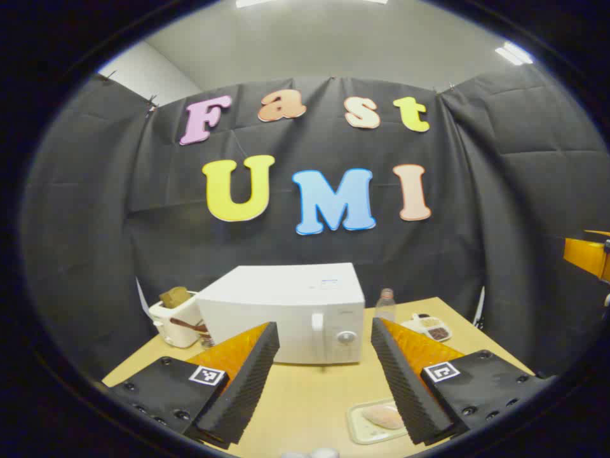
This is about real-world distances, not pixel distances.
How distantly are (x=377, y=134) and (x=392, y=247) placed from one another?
683 mm

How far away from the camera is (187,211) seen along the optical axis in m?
0.87

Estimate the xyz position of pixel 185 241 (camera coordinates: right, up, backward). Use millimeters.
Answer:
(-577, -65, -860)

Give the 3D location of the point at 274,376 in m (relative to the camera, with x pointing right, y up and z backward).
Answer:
(-0.099, -0.473, -0.428)

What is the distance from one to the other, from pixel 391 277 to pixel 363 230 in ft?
0.99

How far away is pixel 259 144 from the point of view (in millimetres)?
932

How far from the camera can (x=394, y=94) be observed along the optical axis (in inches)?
37.35

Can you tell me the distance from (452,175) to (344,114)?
2.375ft

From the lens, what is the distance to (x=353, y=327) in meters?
0.43

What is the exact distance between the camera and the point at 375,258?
36.03 inches

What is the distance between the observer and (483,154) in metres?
0.69

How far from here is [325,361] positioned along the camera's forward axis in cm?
45.6

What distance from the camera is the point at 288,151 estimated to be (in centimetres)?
93.3

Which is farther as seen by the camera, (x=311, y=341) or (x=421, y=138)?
(x=421, y=138)

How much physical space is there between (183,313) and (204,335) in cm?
11.9

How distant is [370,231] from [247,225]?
57.2 cm

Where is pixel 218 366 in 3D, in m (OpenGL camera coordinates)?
(-0.048, -0.081, -0.077)

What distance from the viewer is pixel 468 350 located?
14.02 inches

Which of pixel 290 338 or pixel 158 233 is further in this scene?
pixel 158 233

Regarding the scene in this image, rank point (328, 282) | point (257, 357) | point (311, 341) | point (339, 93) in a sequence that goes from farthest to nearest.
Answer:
point (339, 93) > point (328, 282) > point (311, 341) > point (257, 357)

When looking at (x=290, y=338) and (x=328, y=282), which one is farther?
(x=328, y=282)

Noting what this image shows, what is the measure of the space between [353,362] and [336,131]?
1.13 m

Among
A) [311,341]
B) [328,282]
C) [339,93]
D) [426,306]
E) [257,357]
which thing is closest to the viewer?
[257,357]
